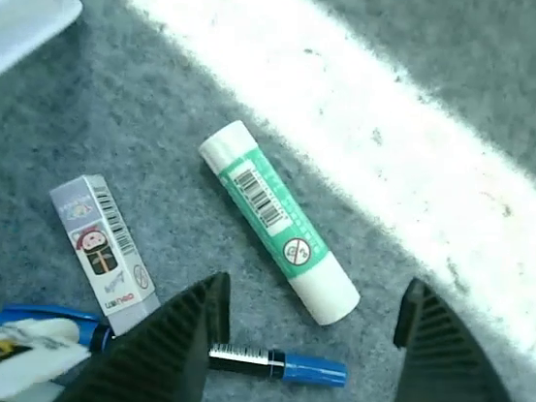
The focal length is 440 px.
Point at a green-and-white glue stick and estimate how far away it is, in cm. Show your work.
Position in the image: (280, 221)
Endpoints: (216, 131), (344, 316)
Span in pixels = sqrt((344 - 216)^2 + (316 - 131)^2) = 225 px
Real span: about 8.2 cm
Distance = focal length * real span / span in pixels = 440 * 8.2 / 225 = 16.0 cm
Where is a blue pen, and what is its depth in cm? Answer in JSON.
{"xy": [274, 364], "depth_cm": 17.0}
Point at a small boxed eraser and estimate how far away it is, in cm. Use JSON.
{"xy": [104, 245], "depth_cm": 16.0}
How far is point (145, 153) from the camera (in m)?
0.17
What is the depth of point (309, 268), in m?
0.16
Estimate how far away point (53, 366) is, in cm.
15.0
